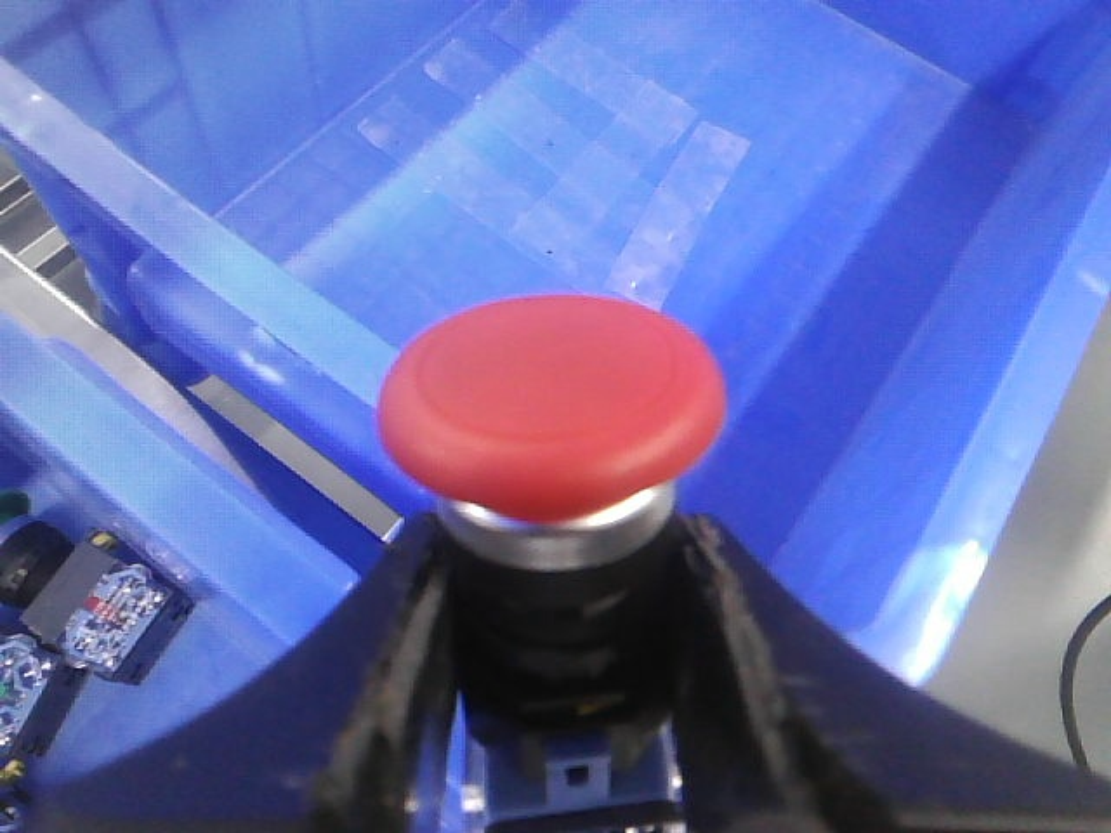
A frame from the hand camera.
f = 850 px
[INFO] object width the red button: 0.04 metres.
